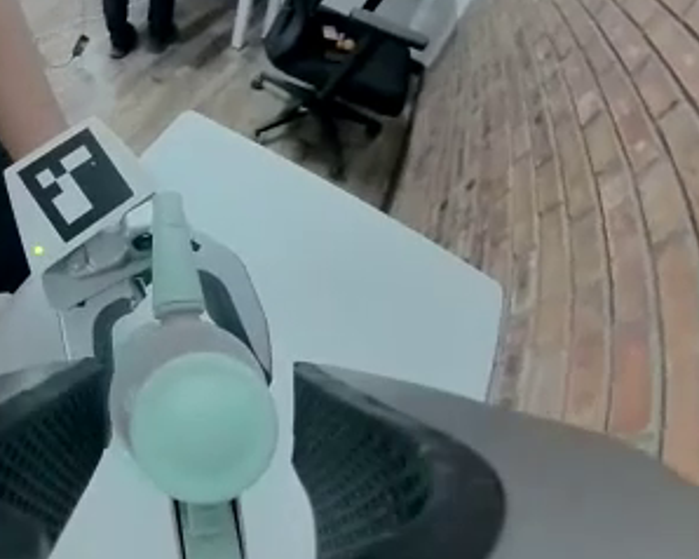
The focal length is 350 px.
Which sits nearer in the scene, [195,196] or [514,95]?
[195,196]

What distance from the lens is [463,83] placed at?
4.253 ft

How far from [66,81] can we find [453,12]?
7.001 ft

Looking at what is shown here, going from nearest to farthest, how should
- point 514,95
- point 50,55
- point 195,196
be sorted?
1. point 195,196
2. point 514,95
3. point 50,55

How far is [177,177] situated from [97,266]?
0.34m

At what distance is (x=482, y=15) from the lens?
136.9 cm

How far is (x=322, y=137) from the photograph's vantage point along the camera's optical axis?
156.1 cm

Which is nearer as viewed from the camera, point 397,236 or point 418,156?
point 397,236

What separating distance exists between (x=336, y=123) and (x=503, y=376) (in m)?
1.44

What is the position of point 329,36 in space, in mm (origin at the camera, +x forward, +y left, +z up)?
(1237, 13, 950)

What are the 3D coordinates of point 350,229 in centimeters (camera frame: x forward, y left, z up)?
(53.4, -0.3, 7.3)

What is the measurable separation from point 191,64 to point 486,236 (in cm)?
158.1

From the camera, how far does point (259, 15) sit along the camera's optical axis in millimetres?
1776

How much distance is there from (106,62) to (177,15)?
61.8 cm

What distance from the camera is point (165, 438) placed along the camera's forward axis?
0.08 m

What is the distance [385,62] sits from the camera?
126.7 cm

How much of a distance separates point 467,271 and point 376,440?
21.97 inches

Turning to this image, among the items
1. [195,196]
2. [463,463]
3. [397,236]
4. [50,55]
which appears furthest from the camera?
[50,55]

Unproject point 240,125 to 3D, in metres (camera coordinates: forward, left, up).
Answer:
(1.420, 0.451, 0.677)

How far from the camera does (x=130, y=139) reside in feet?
3.81

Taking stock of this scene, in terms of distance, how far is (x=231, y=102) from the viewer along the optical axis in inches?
57.00

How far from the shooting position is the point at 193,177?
450 millimetres

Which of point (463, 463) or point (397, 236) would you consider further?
point (397, 236)
